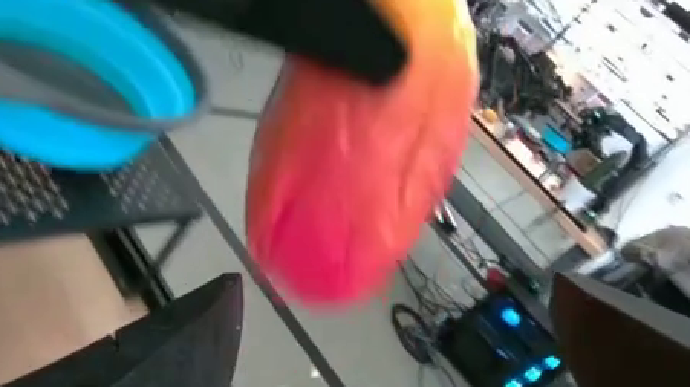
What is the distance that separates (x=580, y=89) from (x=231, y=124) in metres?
2.343

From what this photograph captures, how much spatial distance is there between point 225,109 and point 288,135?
2794mm

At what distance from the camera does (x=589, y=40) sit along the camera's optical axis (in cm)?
334.2

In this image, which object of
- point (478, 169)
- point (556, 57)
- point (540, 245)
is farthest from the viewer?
point (556, 57)

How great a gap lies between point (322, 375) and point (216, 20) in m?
1.840

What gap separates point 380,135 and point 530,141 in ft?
9.420

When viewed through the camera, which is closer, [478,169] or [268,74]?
[478,169]

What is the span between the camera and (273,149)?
0.124m

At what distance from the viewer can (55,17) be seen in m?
0.400

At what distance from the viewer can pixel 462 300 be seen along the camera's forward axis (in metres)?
2.883

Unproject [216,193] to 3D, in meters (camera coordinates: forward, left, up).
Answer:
(2.185, 0.568, -0.001)

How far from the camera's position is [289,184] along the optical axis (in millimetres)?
124

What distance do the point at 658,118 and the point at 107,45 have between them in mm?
3617

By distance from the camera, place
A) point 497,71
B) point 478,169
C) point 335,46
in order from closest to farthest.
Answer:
1. point 335,46
2. point 478,169
3. point 497,71

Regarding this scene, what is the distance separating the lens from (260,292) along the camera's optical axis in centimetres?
190.2

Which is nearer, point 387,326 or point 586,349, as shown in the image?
point 586,349

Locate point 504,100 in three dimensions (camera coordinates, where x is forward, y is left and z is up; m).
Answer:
(3.075, -0.991, 0.579)

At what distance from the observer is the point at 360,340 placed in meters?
2.090

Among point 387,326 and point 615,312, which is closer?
point 615,312

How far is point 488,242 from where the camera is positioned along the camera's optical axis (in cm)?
255.8

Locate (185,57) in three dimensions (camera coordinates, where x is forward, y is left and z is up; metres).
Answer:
(0.426, 0.137, 0.117)

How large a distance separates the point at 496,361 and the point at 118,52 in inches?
91.54

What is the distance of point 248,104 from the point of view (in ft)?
9.878
